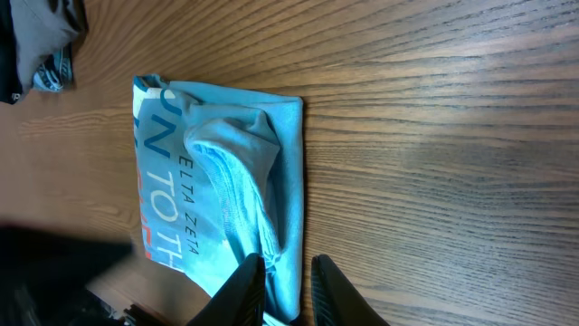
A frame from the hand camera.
Verify: TCP axis passes within 3.6 centimetres of the fabric at (220, 148).
No
fingertips to the fabric at (220, 148), forward component along the gripper's pointing direction only?
12.2 centimetres
